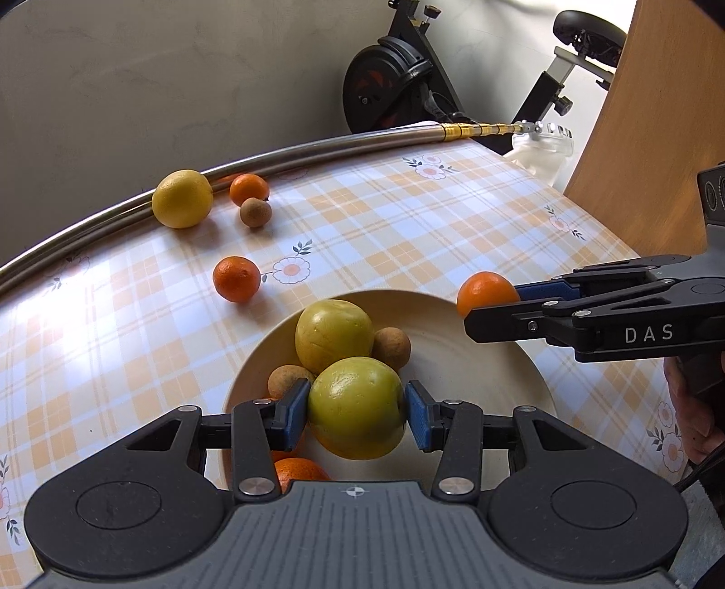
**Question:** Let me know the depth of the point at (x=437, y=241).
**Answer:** 0.309 m, roughly.

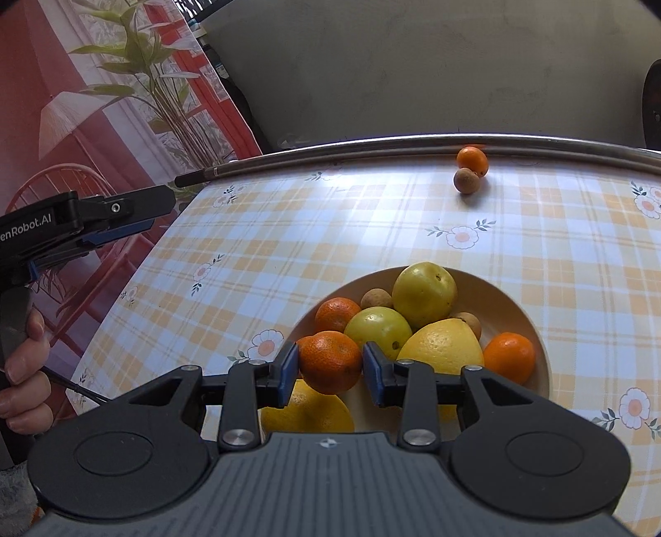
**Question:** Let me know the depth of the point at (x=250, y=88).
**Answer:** 1.439 m, roughly.

